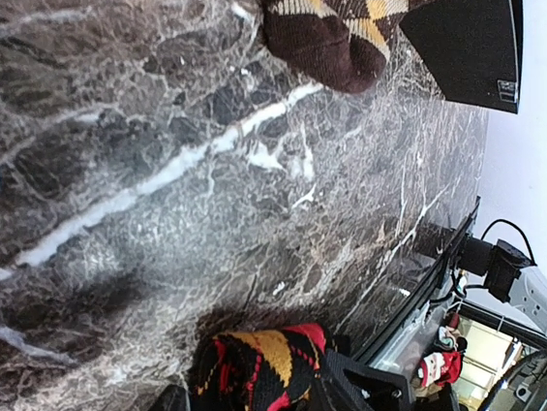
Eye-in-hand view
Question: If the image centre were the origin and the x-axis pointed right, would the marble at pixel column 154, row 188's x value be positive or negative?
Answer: Negative

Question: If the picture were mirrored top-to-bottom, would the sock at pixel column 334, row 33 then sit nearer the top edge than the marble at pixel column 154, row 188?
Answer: No

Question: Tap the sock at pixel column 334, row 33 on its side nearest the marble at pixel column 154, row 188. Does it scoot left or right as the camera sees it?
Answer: Right

